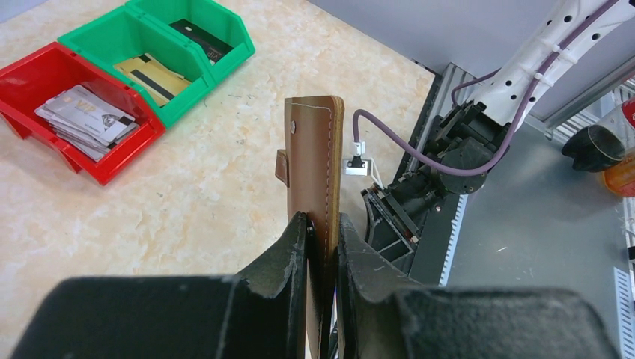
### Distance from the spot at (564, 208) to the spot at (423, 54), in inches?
Roughly 19 inches in a straight line.

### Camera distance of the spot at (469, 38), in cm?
The spot at (469, 38) sits about 76 centimeters away.

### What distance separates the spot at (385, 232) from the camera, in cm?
I'd say 45 centimeters.

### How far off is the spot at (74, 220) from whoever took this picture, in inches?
I'd say 17 inches.

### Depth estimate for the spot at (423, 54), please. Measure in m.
Roughly 0.84 meters from the viewpoint.

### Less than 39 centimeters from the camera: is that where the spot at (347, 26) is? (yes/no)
no

